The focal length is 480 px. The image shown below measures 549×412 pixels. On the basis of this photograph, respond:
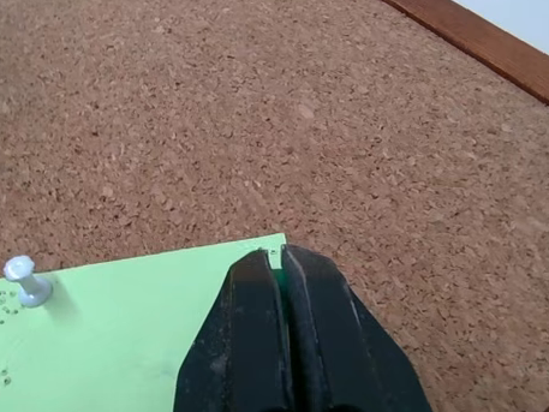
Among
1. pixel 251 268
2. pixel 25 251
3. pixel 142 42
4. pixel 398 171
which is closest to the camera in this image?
pixel 251 268

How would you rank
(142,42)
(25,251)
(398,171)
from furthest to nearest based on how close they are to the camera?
(142,42), (398,171), (25,251)

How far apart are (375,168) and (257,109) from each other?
0.132 feet

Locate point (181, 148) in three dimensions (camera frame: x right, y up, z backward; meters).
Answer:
(-0.027, 0.017, -0.137)

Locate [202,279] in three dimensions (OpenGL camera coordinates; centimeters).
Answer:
(-1.7, -1.8, -11.2)

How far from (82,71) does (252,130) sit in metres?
0.064

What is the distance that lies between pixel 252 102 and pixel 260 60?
0.021 meters

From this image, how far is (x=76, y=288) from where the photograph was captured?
0.357 ft

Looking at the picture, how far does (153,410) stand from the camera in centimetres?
9.3

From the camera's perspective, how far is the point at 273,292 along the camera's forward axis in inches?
3.05

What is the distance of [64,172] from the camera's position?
0.130m

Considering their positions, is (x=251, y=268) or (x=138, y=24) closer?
(x=251, y=268)

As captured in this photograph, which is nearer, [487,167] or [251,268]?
[251,268]

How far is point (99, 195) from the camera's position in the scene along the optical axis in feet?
0.413

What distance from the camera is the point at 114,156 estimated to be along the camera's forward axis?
0.134m

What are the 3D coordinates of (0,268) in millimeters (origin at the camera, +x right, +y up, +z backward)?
(-68, -16, -111)

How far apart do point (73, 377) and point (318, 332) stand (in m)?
0.059

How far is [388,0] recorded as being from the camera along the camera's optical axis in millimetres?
184

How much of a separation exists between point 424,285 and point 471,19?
0.111 metres

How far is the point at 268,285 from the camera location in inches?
3.12

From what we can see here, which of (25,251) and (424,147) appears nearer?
(25,251)

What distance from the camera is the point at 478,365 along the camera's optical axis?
10.4 cm

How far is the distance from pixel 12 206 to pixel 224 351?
8.7cm
